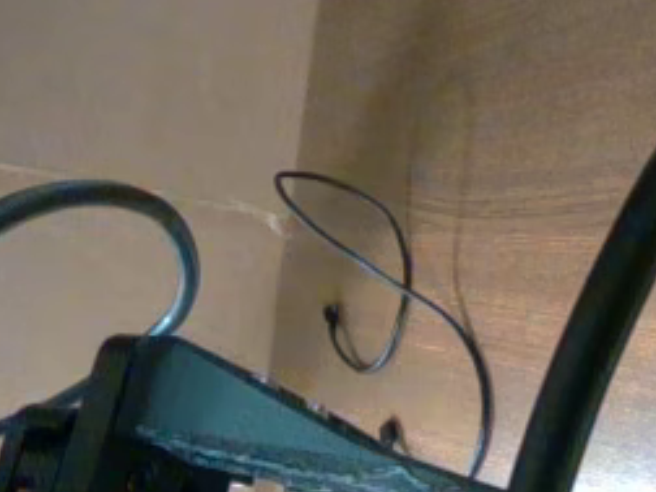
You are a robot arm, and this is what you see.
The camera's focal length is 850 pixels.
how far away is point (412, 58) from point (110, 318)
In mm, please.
429 mm
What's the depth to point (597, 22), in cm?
55.7 cm
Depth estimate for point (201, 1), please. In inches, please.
39.1 in
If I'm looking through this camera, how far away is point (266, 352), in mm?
1027 mm
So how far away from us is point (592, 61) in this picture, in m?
0.557 m
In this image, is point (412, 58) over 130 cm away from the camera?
No
